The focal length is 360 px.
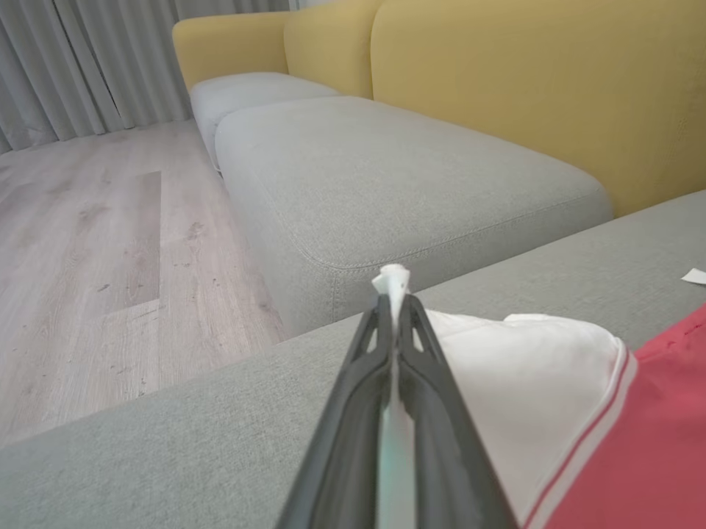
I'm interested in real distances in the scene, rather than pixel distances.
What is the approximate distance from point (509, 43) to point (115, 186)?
5.945 feet

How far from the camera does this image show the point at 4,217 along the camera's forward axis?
1621 mm

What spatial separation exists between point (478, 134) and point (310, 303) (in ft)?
1.878

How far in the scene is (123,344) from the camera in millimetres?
865

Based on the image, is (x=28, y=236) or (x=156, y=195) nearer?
(x=28, y=236)

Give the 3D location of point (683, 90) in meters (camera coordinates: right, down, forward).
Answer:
(0.501, -0.268, 0.487)

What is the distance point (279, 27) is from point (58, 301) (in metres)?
1.990

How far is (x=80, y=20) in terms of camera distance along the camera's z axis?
2597 millimetres

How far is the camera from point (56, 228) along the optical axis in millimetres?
1466

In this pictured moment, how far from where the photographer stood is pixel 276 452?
0.674 feet

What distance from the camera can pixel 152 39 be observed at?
2.795 meters

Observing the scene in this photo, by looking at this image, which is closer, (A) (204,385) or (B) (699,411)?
(B) (699,411)

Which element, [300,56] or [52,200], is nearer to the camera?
[52,200]

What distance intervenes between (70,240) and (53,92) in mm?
2086

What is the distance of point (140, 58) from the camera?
281.9cm

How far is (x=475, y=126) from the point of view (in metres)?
0.915

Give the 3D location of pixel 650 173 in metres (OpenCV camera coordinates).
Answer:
(0.508, -0.159, 0.559)
